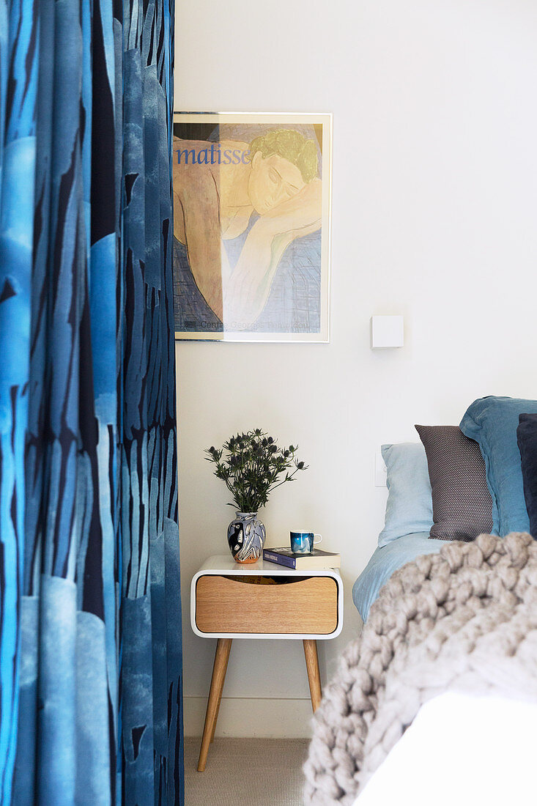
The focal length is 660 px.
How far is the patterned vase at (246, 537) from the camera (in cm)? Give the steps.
Edge pixels: (246, 513), (246, 563)
Physical size: about 17.7 cm
Size in pixels = 563 - 513 = 50 px
Distance from the camera = focal length * physical size / size in pixels = 660 * 17.7 / 50 = 233.6 cm
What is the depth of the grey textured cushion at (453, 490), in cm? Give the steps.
Edge pixels: (447, 425), (463, 541)
Physical size: about 36.1 cm
Size in pixels = sqrt((463 - 447)^2 + (541 - 425)^2) = 117 px
Distance from the camera = focal length * physical size / size in pixels = 660 * 36.1 / 117 = 203.6 cm
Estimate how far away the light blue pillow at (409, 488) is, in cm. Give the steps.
Edge pixels: (405, 443), (405, 536)
Physical size: about 31.7 cm
Size in pixels = 536 - 443 = 93 px
Distance from the camera = focal length * physical size / size in pixels = 660 * 31.7 / 93 = 225.0 cm
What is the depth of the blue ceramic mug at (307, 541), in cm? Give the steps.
Edge pixels: (290, 540), (322, 540)
Physical size: about 11.2 cm
Size in pixels = 322 - 290 = 32 px
Distance from the camera = focal length * physical size / size in pixels = 660 * 11.2 / 32 = 231.0 cm
